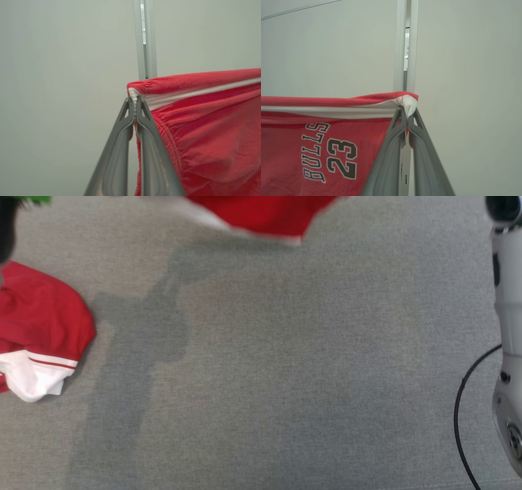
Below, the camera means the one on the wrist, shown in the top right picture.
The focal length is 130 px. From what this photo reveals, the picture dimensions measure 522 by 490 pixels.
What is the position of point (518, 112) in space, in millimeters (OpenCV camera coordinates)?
(415, 48, 401)

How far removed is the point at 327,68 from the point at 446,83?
1.815 ft

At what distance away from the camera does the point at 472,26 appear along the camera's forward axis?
45.8cm

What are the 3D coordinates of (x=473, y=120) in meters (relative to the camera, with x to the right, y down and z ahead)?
(0.285, 0.078, 0.446)

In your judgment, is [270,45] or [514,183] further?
[270,45]

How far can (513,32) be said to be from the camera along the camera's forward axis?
0.41 metres

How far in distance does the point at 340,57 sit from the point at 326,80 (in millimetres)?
131

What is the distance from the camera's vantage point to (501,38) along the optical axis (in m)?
0.42

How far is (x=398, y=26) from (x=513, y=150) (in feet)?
2.02

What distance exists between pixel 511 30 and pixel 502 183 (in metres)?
0.52

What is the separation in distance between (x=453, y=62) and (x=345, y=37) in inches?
19.82

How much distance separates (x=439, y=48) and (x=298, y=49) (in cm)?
72.6

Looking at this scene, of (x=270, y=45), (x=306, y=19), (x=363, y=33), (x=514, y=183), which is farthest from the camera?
(x=270, y=45)

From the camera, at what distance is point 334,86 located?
0.65 m

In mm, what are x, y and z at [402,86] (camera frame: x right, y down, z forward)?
(46, -45, 542)

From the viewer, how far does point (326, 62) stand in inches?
26.77

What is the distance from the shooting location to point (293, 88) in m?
0.74

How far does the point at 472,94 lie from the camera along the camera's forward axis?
0.45 m

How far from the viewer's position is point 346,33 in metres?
0.65

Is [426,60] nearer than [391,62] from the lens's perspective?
Yes

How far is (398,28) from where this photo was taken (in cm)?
55.3

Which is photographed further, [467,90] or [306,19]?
[306,19]

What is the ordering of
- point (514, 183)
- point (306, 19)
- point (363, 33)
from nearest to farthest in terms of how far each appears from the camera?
point (514, 183)
point (363, 33)
point (306, 19)
